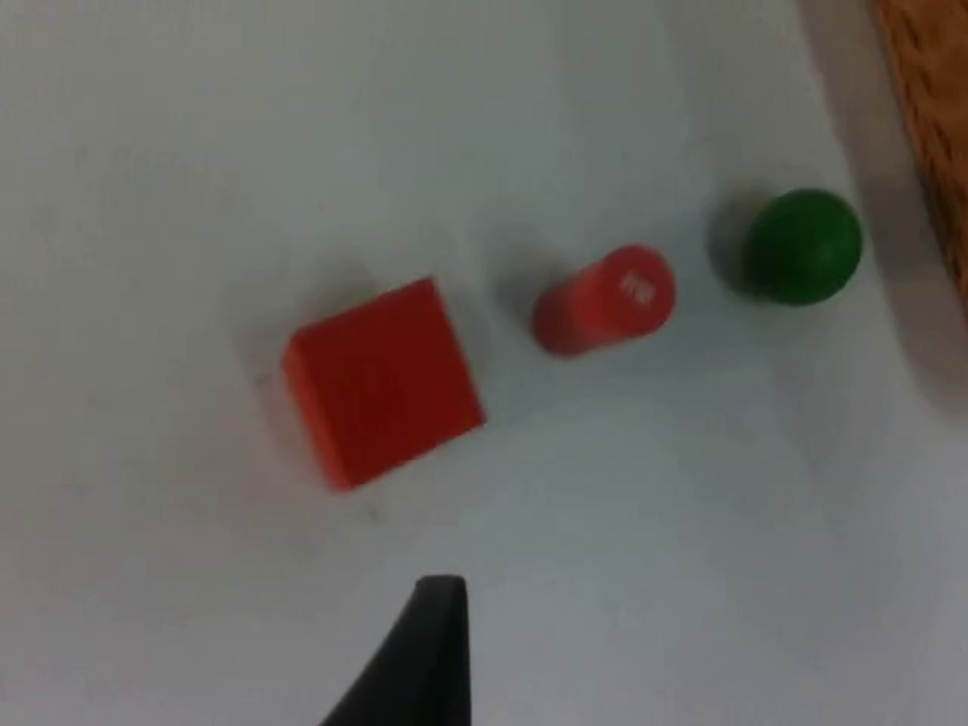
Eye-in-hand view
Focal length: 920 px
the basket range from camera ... 39.6 cm
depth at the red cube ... 27.8 cm
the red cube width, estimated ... 5.5 cm
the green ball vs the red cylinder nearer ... The red cylinder
